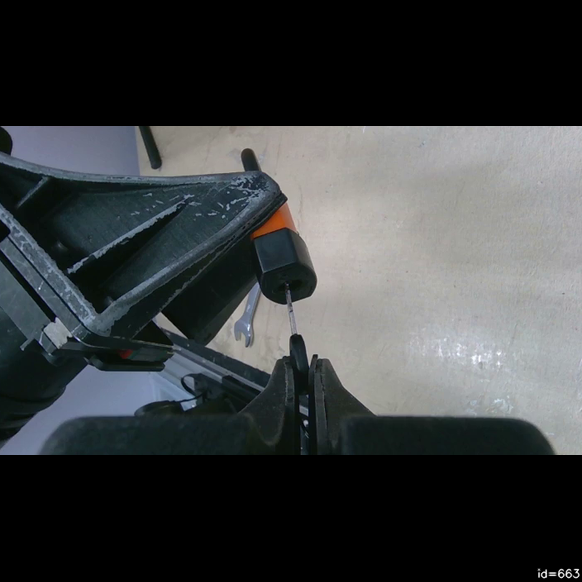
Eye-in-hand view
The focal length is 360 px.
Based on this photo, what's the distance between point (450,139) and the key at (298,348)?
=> 19.9 centimeters
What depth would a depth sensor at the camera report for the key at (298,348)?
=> 13.7 centimeters
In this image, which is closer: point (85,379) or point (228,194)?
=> point (228,194)
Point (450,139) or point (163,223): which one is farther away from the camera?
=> point (450,139)
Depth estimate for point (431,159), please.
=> 25.7 centimeters
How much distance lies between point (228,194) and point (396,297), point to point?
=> 19.6 centimeters
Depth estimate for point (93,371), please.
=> 65.6 centimeters
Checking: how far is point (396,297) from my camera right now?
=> 29.6 centimeters
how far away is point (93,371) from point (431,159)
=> 65.3 centimeters
